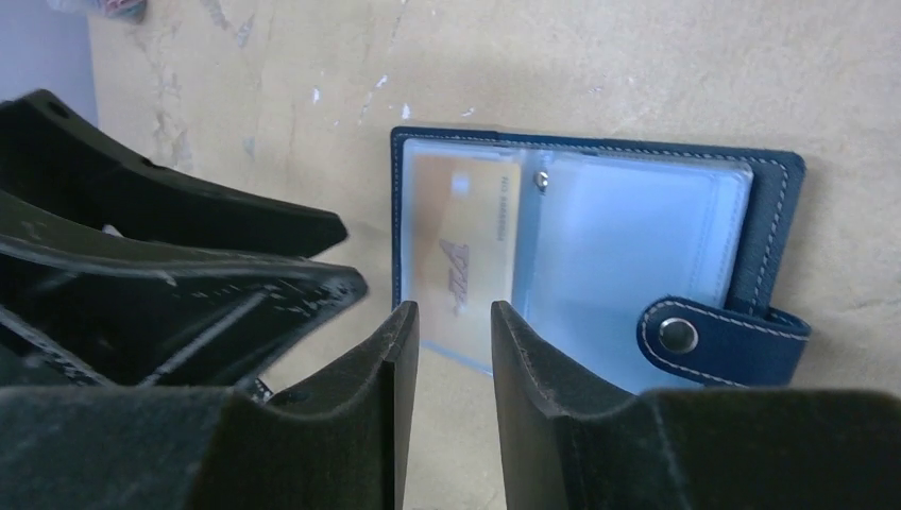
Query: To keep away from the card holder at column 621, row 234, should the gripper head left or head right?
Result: left
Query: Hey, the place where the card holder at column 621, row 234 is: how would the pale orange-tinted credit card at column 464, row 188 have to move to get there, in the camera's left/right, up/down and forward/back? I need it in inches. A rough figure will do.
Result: 2 right, 1 down, 2 back
